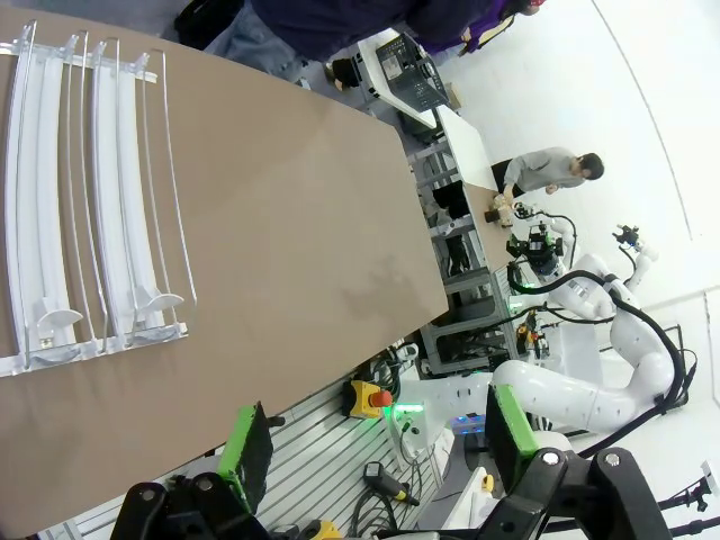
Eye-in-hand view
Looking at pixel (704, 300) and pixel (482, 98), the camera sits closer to pixel (704, 300).
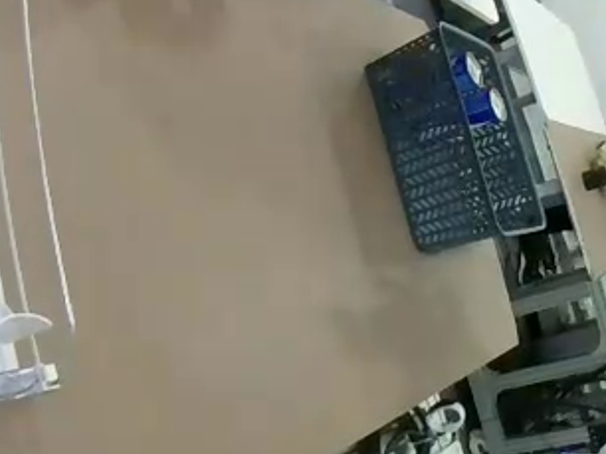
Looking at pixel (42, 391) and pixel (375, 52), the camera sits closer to pixel (42, 391).
